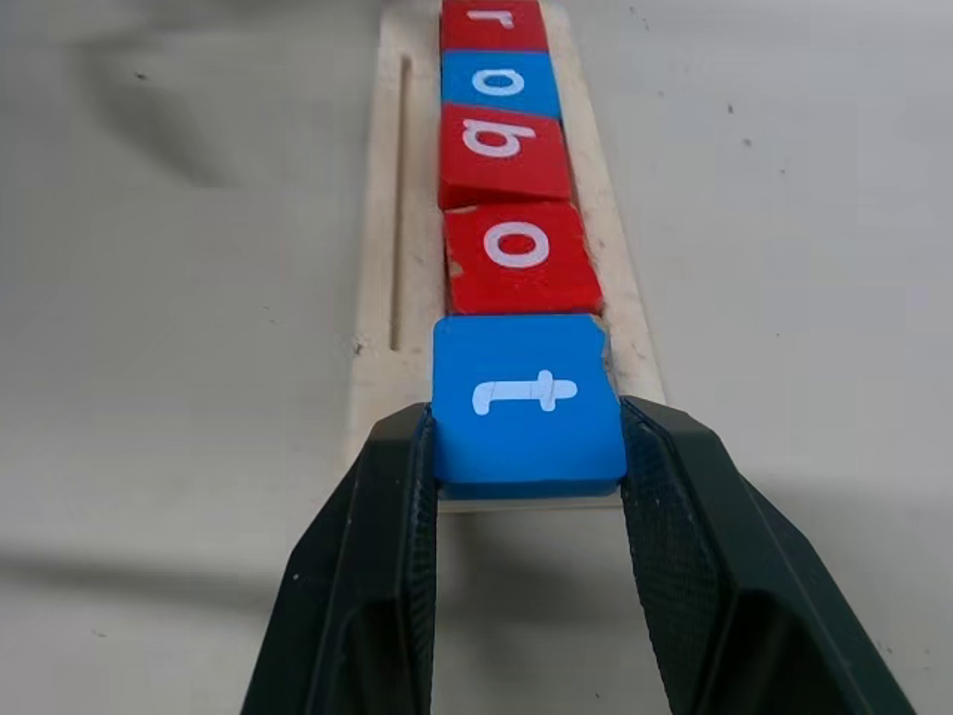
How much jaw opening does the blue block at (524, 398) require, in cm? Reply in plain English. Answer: The width across the blue block at (524, 398) works out to 3.0 centimeters.
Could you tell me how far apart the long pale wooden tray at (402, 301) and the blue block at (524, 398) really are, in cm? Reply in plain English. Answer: The estimated distance from the blue block at (524, 398) to the long pale wooden tray at (402, 301) is 4.5 centimeters.
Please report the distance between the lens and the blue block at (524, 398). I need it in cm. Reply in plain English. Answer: The depth of the blue block at (524, 398) is 9.4 centimeters.
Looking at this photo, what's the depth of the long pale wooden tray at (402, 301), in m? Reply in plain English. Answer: Relative to the camera, the long pale wooden tray at (402, 301) sits at a depth of 0.128 meters.
